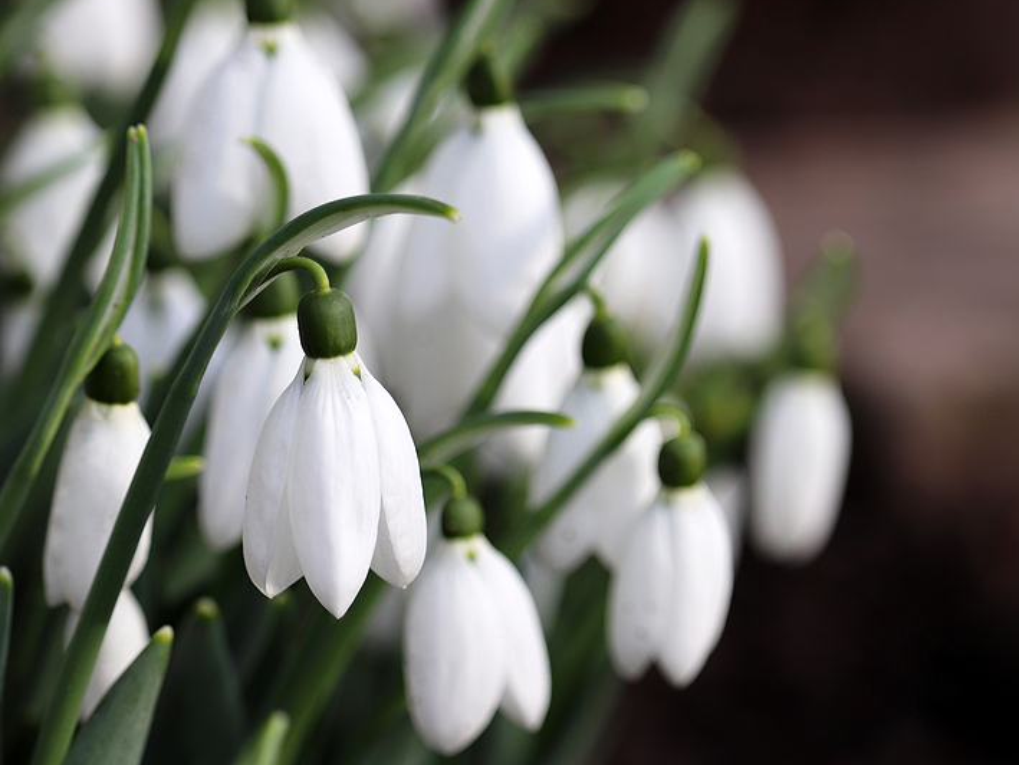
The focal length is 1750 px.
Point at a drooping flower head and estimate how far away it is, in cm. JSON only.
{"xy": [332, 473], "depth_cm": 12.5}
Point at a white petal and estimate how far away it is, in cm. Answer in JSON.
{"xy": [334, 485], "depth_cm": 12.6}
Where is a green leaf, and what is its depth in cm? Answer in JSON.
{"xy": [625, 420], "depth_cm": 14.9}
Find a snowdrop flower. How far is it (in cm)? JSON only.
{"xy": [463, 262], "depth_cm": 15.9}
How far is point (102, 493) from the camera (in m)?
0.139
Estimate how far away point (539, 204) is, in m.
0.160
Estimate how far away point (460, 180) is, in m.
0.158
